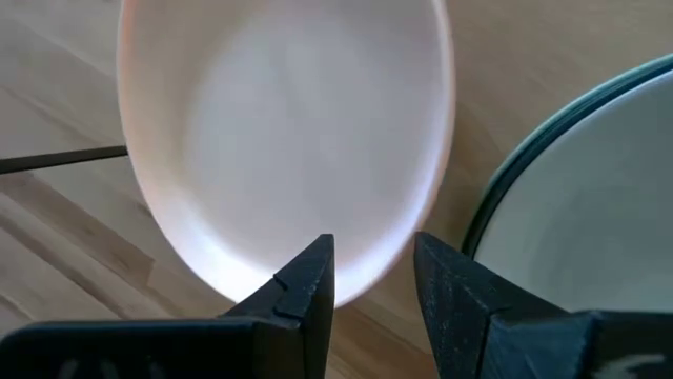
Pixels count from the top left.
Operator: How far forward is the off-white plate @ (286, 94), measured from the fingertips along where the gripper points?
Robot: 9.0 cm
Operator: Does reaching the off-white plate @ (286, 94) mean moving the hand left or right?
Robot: Left
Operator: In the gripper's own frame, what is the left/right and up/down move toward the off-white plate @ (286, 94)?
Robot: Left 4.0 cm and up 4.0 cm
